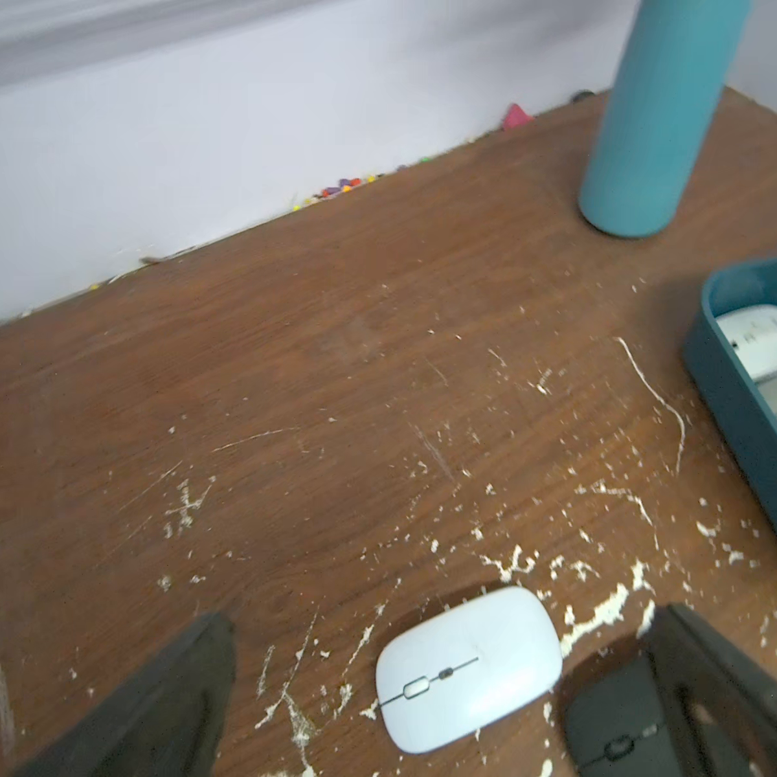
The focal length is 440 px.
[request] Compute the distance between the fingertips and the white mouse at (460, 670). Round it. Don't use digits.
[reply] nineteen centimetres
